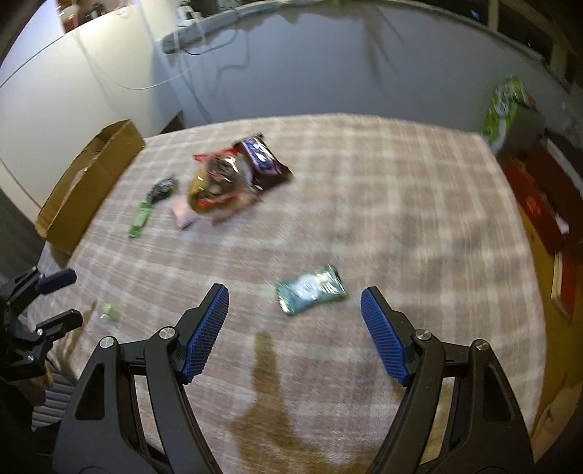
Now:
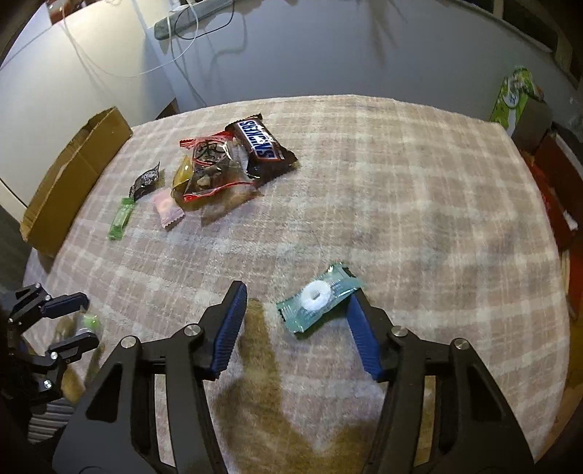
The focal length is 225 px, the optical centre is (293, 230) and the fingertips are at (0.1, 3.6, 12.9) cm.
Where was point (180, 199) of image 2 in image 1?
[194, 204]
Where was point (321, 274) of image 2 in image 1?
[310, 267]
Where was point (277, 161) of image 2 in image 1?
[275, 175]
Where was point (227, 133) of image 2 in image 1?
[234, 150]
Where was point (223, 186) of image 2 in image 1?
[230, 194]
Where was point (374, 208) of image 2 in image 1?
[352, 211]
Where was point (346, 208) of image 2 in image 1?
[330, 212]
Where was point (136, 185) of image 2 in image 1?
[154, 191]
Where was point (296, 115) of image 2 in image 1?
[292, 134]
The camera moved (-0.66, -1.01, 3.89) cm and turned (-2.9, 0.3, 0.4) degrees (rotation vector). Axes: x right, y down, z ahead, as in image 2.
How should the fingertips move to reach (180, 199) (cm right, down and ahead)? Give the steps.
Same point in image 1: (194, 204)
Lens distortion: too large to triangulate
Estimated depth ≈ 17.0 cm
Right of the camera ≈ -9.4 cm
Down from the camera ≈ -2.6 cm
Offset = (right, down, depth) − fingertips = (-9.4, -2.6, 17.0) − (0.1, 3.6, 12.9) = (-9.5, -6.2, 4.1) cm
Would the fingertips close on that exact spot? no
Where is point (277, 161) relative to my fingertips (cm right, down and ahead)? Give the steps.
Same point in image 1: (275, 175)
Lens distortion: small
With the camera's turn undone = (275, 175) rotated by (2.9, -0.3, -0.4) degrees = (273, 163)
Disparity in x = 273 − 277 = -4 px, too small to triangulate
Estimated depth ≈ 17.3 cm
Right of the camera ≈ -1.2 cm
Down from the camera ≈ -5.5 cm
Offset = (right, down, depth) − fingertips = (-1.2, -5.5, 17.3) − (0.1, 3.6, 12.9) = (-1.3, -9.1, 4.4) cm
Would the fingertips close on that exact spot? no
